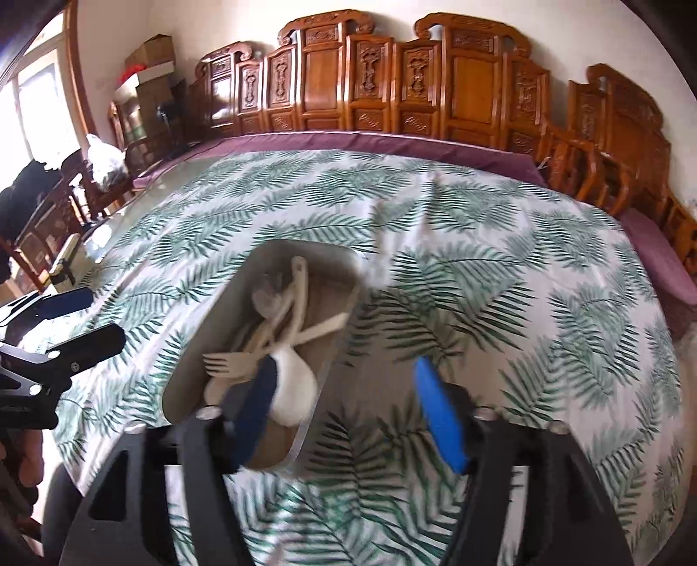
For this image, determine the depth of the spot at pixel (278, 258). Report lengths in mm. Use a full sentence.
In this image, the depth of the spot at pixel (278, 258) is roughly 285 mm.
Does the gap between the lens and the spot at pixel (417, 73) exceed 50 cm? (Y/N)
Y
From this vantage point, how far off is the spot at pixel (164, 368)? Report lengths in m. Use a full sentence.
The camera is separated from the spot at pixel (164, 368) by 0.237 m.
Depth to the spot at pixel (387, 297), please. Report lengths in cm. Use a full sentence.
Looking through the camera, the spot at pixel (387, 297) is about 28.0 cm away.
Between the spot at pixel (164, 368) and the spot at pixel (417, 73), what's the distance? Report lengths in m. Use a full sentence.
The distance from the spot at pixel (164, 368) to the spot at pixel (417, 73) is 1.298 m.
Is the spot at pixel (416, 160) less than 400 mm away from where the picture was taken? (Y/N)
N
